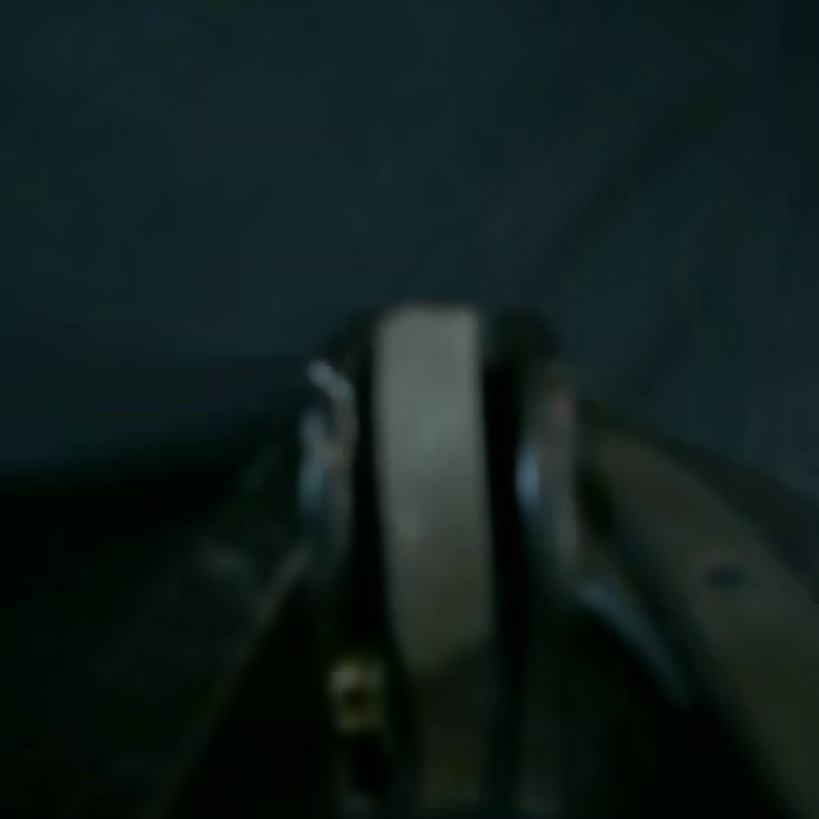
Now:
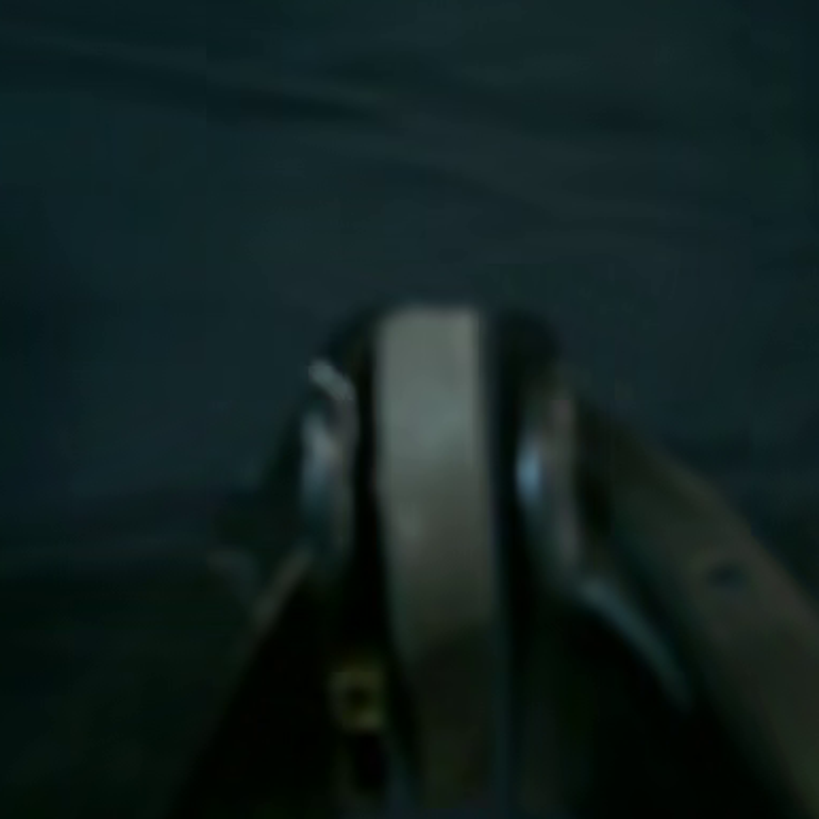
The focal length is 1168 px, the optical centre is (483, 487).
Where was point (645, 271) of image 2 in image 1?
[430, 15]
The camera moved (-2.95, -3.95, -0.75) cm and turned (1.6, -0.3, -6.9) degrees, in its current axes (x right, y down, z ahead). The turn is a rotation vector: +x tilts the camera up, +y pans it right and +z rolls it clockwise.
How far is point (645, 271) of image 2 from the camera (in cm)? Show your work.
Same point in image 1: (430, 15)
Lens distortion: small
Corrected for the turn = (430, 15) rotated by (-1.6, 0.3, 6.9) degrees = (491, 50)
Parallax in y = 50 - 271 = -221 px
Pixels from centre = 50 - 487 = -437 px
Depth = (focal length * move down - pixels from centre * move ahead) / parallax = (1168 * (-3.95) - (-437) * (-0.75)) / (-221) = (-4613.6 - 327.75) / (-221) = -4941.35 / (-221) = 22.4 cm
